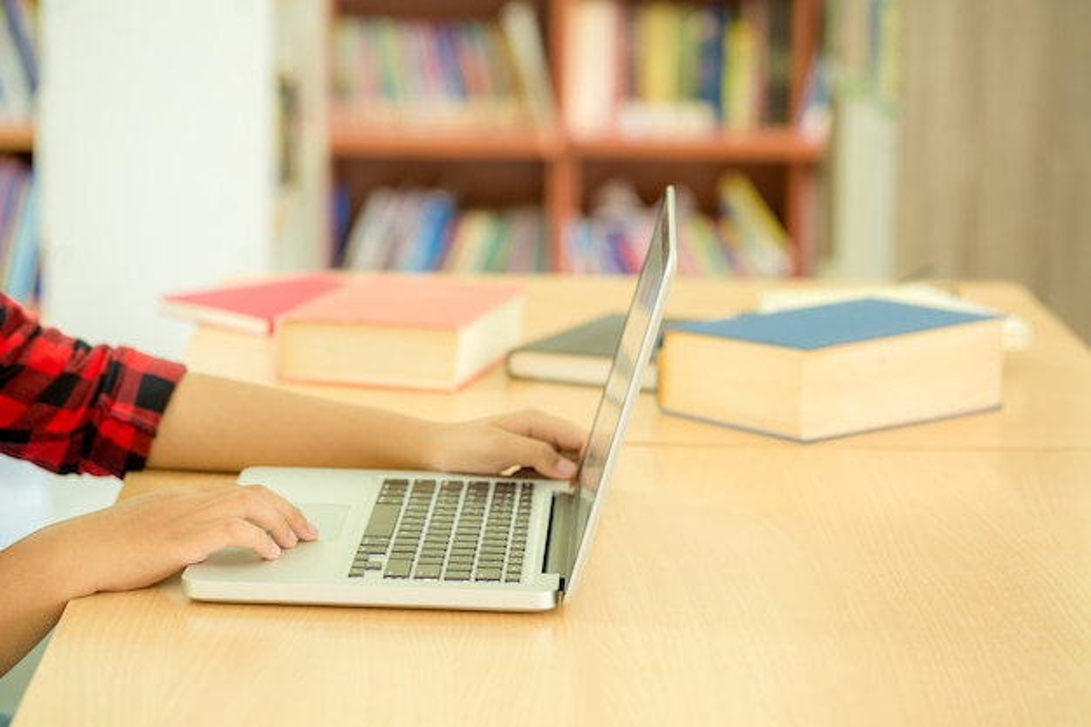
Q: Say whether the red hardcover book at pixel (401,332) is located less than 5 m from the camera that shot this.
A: yes
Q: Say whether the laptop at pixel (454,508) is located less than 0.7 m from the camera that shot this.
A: no
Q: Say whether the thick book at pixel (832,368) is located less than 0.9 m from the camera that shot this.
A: no
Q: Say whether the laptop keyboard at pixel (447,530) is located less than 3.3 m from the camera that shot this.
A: yes
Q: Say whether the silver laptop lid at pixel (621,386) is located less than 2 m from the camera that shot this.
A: yes
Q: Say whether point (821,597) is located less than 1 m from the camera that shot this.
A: no
